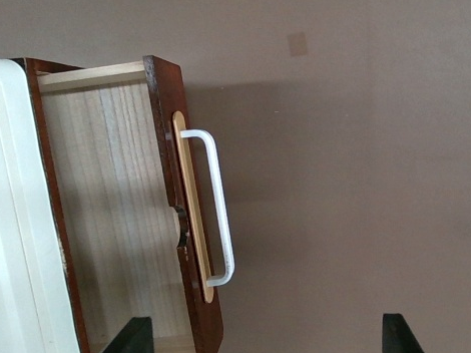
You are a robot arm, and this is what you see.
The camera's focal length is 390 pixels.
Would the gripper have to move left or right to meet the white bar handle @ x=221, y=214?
left
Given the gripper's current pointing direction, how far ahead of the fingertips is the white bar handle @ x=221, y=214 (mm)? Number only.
238
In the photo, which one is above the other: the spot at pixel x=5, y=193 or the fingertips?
the spot at pixel x=5, y=193
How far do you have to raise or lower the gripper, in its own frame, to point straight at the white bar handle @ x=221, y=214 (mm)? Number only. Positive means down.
24
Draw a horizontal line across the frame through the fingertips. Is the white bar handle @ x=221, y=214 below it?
no
